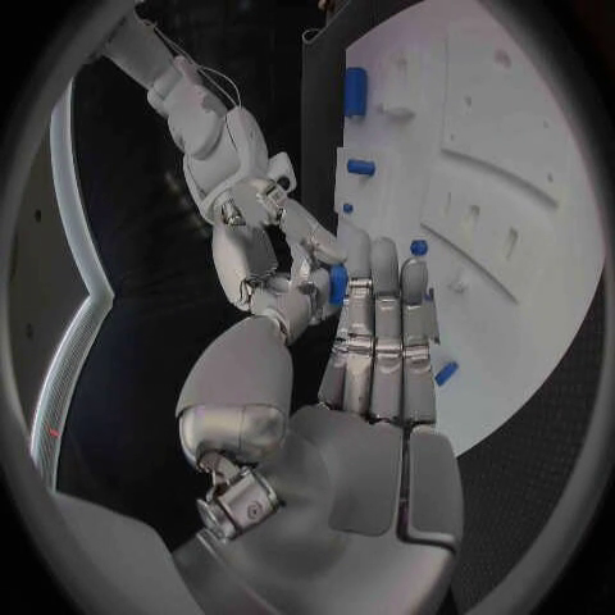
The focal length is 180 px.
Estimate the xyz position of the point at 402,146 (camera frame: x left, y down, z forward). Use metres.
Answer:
(-0.108, -0.152, 0.154)

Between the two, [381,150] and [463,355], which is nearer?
[463,355]

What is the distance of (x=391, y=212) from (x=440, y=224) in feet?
0.250

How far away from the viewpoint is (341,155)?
0.270 m

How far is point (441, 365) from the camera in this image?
0.163 m

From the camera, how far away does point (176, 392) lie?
0.592 metres

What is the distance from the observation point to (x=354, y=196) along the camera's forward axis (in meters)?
0.262

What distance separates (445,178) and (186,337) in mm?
1070

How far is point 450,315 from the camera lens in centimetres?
14.5

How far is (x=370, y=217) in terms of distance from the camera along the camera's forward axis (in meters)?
0.236

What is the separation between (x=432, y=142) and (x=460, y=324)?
14.8cm

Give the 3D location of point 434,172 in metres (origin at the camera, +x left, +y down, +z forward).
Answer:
(-0.122, -0.107, 0.125)

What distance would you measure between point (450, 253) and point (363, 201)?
0.152 metres

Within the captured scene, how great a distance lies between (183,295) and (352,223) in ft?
3.919

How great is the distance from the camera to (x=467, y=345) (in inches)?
5.03

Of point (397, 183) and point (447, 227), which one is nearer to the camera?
point (447, 227)

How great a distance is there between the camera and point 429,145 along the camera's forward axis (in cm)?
12.1

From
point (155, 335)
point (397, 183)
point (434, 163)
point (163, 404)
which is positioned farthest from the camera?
point (155, 335)

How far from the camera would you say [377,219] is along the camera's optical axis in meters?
0.227

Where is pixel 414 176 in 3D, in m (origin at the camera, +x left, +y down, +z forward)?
(-0.114, -0.117, 0.151)

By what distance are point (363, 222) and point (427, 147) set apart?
13.8 centimetres

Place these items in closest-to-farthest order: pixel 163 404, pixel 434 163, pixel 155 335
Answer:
pixel 434 163 → pixel 163 404 → pixel 155 335

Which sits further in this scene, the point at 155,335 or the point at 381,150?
the point at 155,335
